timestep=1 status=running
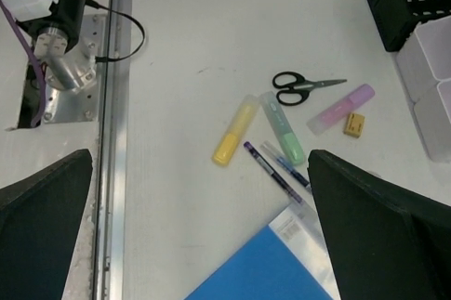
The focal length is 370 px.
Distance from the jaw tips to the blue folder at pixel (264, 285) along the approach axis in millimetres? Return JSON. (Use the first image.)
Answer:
{"estimate_mm": 46}
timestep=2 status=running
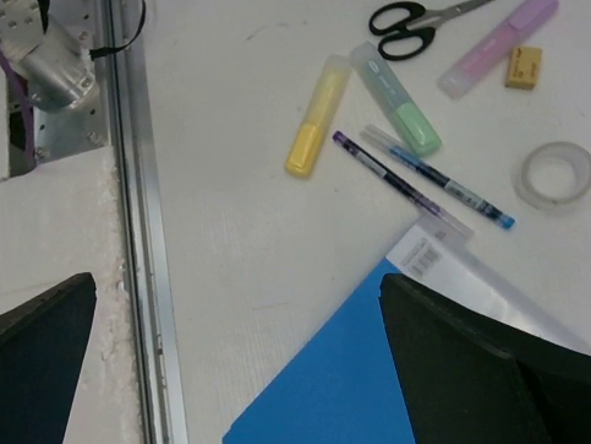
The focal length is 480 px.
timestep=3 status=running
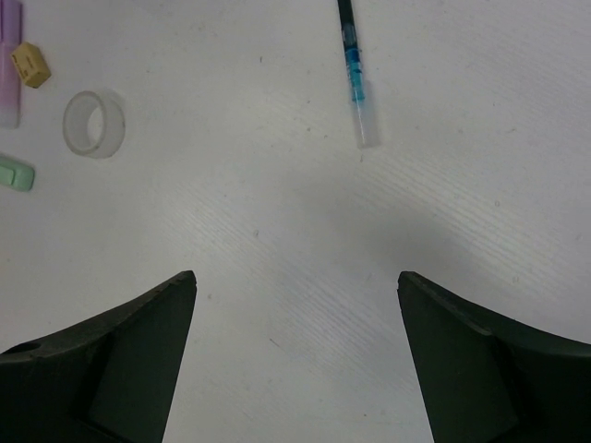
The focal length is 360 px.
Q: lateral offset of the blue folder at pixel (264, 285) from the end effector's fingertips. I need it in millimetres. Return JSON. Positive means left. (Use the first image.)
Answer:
{"left_mm": -76}
